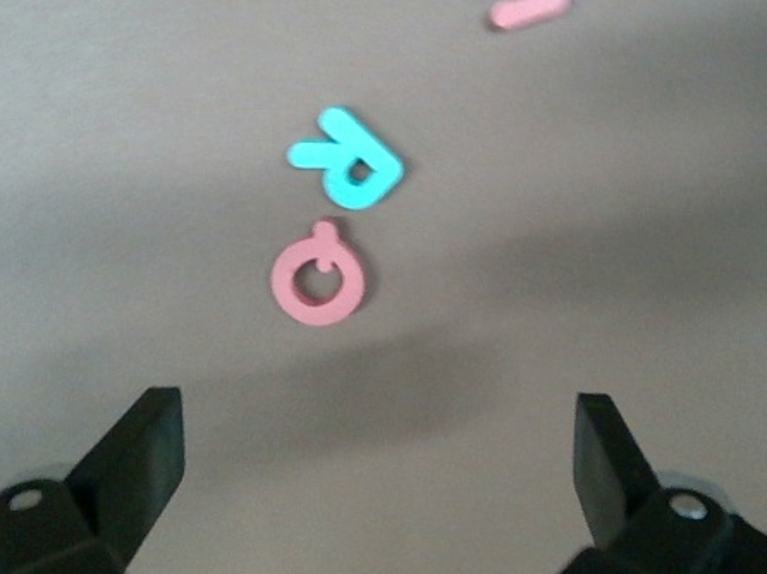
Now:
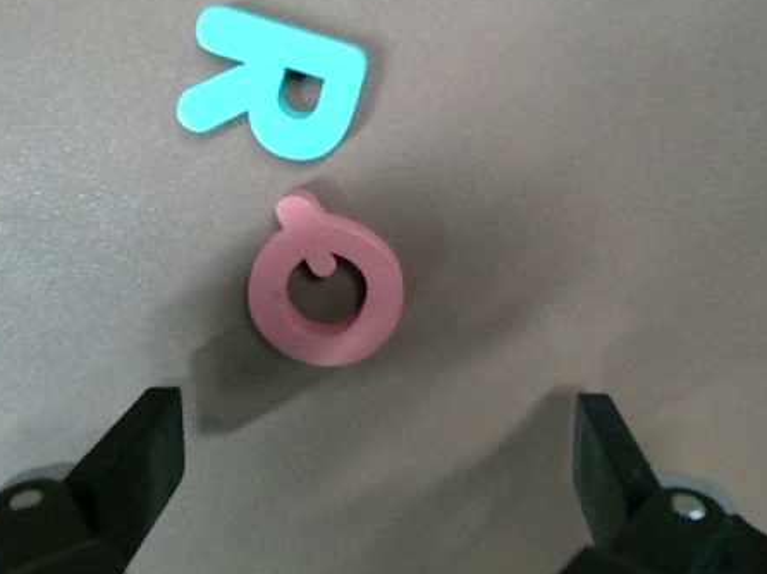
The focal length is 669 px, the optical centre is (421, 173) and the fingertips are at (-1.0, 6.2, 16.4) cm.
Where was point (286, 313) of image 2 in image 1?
[289, 284]
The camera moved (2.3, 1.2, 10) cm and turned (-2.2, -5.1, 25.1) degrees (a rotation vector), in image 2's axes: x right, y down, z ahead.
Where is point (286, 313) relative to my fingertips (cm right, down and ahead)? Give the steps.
Same point in image 1: (289, 284)
Lens distortion: small
With the camera's turn undone = (289, 284) rotated by (2.2, 5.1, -25.1) degrees = (402, 289)
Parallax in x = 402 - 286 = 116 px
Pixels from centre = 402 - 421 = -19 px
Depth = (focal length * move right - pixels from centre * move ahead) / parallax = (669 * 2.3 - (-19) * 10) / 116 = (1538.7 - (-190)) / 116 = 1728.7 / 116 = 14.9 cm
Right of the camera = (x - centre x) * depth / focal length = (286 - 421) * 14.9 / 669 = -3.0 cm
Down from the camera = (y - centre y) * depth / focal length = (313 - 173) * 14.9 / 669 = 3.1 cm
From the fingertips = (right, down, depth) - fingertips = (-3.0, 3.1, 14.9) - (-1.0, 6.2, 16.4) = (-2.0, -3.1, -1.5) cm
Is that point where the fingertips would close? no
